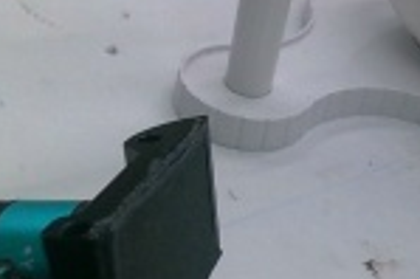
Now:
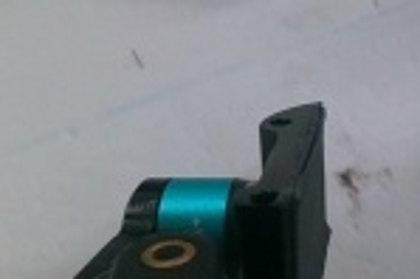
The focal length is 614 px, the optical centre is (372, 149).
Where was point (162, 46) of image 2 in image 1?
[246, 188]
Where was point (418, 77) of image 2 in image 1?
[404, 208]
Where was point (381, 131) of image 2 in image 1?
[387, 239]
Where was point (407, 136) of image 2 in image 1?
[402, 242]
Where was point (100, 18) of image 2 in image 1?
hidden
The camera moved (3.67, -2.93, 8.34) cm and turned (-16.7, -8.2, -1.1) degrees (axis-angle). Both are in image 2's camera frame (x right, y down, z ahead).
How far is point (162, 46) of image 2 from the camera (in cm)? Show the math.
Match in image 1: (246, 188)
Lens distortion: small
With the camera's turn undone = (246, 188) rotated by (16.7, 8.2, 1.1) degrees = (335, 6)
Disparity in x = 335 - 162 = 173 px
Pixels from centre = 335 - 372 = -37 px
Depth = (focal length * move right - pixels from centre * move ahead) / disparity = (614 * 3.67 - (-37) * 8.34) / 173 = (2253.38 - (-308.58)) / 173 = 2561.96 / 173 = 14.8 cm
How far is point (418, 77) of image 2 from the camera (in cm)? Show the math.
Match in image 1: (404, 208)
Lens distortion: small
With the camera's turn undone = (404, 208) rotated by (16.7, 8.2, 1.1) degrees = (496, 28)
Disparity in x = 496 - 418 = 78 px
Pixels from centre = 496 - 372 = 124 px
Depth = (focal length * move right - pixels from centre * move ahead) / disparity = (614 * 3.67 - 124 * 8.34) / 78 = (2253.38 - 1034.16) / 78 = 1219.22 / 78 = 15.6 cm
